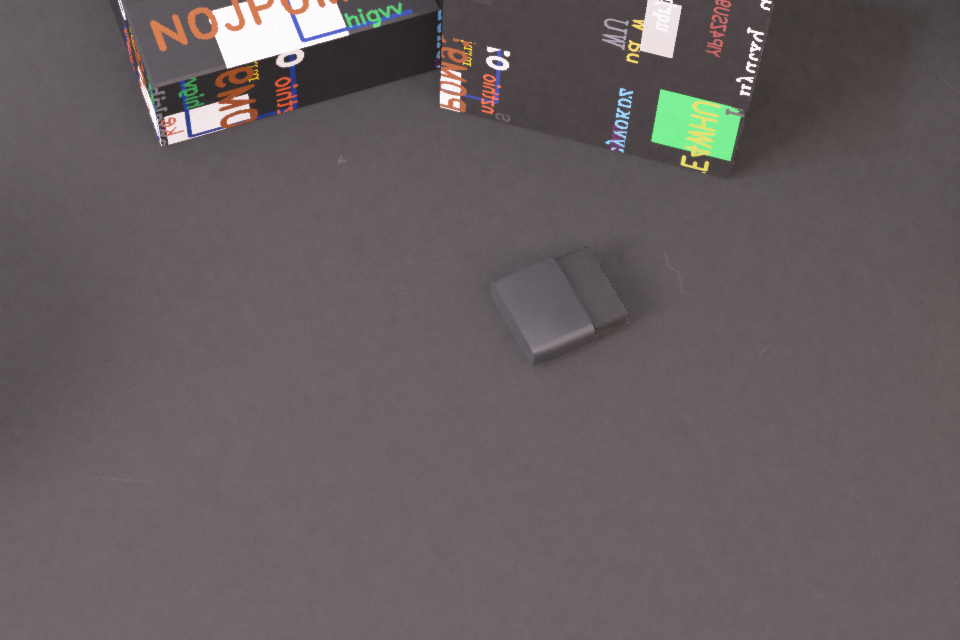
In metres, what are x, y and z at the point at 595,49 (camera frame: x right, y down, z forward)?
(0.031, -0.073, 0.614)

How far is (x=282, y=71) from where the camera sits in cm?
63.8

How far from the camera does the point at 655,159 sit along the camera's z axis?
0.651 m

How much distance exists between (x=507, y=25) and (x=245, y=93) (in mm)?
79

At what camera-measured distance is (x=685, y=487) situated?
1.974 ft

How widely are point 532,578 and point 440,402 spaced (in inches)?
2.22

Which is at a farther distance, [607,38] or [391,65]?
[391,65]

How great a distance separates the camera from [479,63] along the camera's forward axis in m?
0.634

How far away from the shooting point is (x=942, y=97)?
66.7cm

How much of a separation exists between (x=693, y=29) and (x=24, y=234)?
0.194 metres

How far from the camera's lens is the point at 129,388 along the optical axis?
61.0cm

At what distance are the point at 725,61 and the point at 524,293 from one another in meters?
0.083

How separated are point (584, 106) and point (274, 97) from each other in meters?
0.089

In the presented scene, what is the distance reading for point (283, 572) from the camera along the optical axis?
586mm

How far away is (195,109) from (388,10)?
0.200 feet

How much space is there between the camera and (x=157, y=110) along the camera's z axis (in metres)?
0.632

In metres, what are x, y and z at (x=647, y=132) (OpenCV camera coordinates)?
(0.047, -0.053, 0.641)

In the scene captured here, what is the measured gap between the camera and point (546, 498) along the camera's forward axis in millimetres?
599

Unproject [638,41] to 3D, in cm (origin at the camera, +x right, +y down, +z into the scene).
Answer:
(4.2, -7.4, 60.6)
